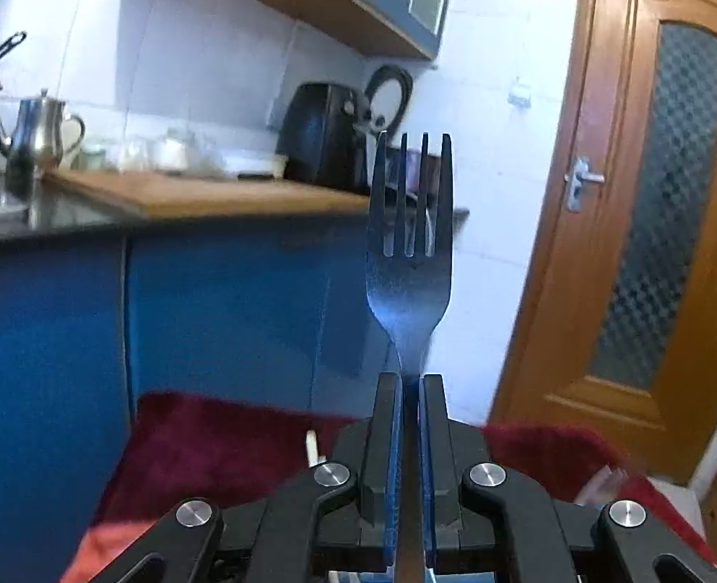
Operator: At what distance from the camera does the dark metal fork at (409, 292) appear?
Robot: That's 126 mm.
Operator: The surface at (66, 117) and the red cloth at (193, 455): which one is nearer to the camera?
Robot: The red cloth at (193, 455) is closer.
Operator: What is the distance between the camera and the surface at (529, 506)?
Robot: Around 68 mm.
Operator: Please compare the surface at (296, 423) and the surface at (388, 515) and say which is nearer to the camera.
Robot: The surface at (388, 515), it seems.
